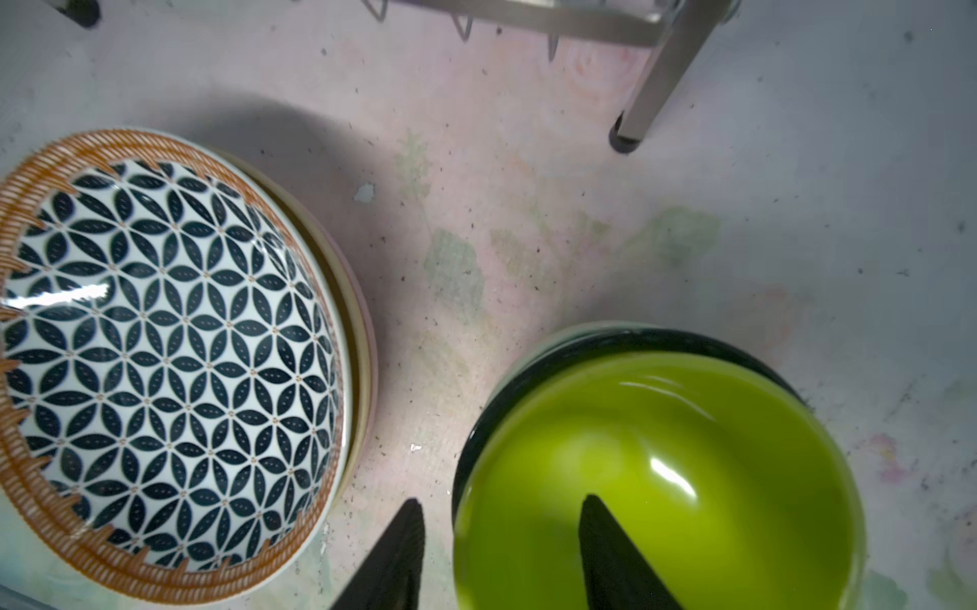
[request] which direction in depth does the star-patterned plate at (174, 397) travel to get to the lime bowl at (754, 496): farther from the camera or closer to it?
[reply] closer
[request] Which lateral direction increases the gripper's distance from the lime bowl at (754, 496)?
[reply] left
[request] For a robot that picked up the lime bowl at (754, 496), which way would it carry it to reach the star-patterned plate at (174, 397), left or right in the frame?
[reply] left
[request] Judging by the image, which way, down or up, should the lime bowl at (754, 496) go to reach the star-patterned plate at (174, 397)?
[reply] up
